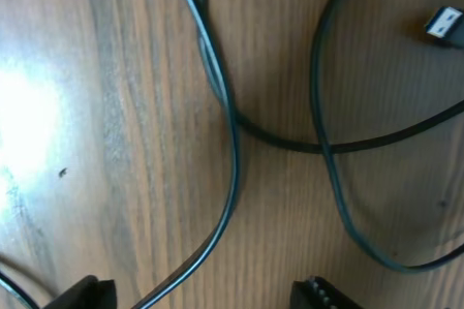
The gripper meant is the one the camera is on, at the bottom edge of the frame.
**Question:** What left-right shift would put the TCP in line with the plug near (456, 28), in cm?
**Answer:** right by 12.5 cm

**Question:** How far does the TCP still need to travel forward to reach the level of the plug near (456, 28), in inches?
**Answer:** 4.3 in

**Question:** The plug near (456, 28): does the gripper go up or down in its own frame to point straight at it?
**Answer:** up

